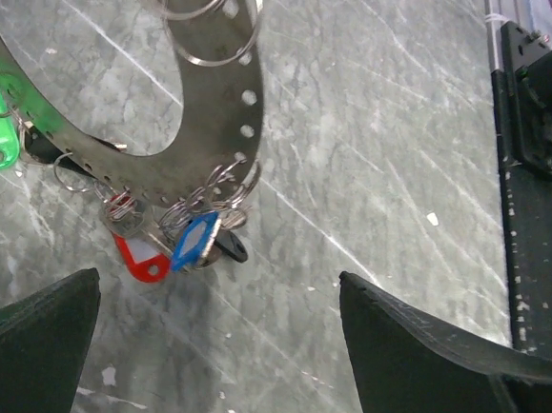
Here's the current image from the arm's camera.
Query: In terms of width, is the red tag at (145, 261) larger than 3 centimeters?
a) Yes
b) No
Result: b)
Query: Centring the red tag at (145, 261) horizontally in the frame: does it need to travel right or left?
a) left
b) right
Result: b)
Query: Tell me the move, in the camera's own directions (left/right, up/down, forward/back), that brings the blue tag at (195, 243) to where the red tag at (145, 261) is.
a) left by 3.0 centimeters, down by 1.0 centimeters and forward by 5.1 centimeters
b) right by 3.0 centimeters, down by 1.0 centimeters and forward by 5.1 centimeters
Result: a)
